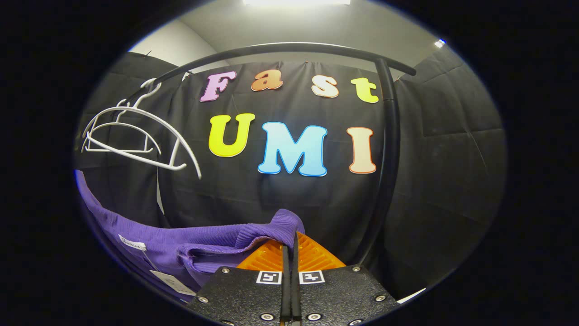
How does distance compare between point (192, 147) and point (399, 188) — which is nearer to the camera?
point (399, 188)

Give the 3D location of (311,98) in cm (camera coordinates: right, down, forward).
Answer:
(14.0, -50.5, 85.6)

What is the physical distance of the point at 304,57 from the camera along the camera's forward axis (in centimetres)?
190.2

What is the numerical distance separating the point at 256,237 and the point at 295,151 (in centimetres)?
71.0

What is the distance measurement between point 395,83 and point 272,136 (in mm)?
1045

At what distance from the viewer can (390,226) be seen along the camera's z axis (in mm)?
638

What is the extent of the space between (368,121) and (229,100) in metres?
0.983

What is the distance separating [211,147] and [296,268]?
95.4cm

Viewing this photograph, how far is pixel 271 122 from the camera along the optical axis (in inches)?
32.88

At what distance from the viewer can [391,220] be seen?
0.648 metres

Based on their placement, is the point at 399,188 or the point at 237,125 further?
the point at 237,125

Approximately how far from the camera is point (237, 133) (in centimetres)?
84.8

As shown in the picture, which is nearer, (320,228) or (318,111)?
(320,228)

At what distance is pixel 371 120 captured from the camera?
82.5 centimetres

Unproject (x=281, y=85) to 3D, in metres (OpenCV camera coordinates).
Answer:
(-0.061, -0.653, 0.881)

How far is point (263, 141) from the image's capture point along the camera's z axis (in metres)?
0.822

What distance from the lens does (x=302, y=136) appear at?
2.670ft
